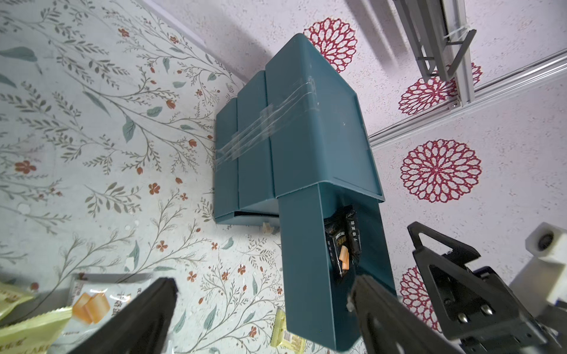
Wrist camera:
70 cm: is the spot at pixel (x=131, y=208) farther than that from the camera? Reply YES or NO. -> NO.
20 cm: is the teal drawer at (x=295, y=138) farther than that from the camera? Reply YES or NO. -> YES.
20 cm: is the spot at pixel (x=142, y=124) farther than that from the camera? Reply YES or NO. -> YES.
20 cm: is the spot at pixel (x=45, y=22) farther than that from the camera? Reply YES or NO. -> YES.
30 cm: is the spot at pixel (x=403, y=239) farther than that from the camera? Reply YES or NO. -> YES.
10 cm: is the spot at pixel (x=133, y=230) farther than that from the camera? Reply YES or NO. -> YES.
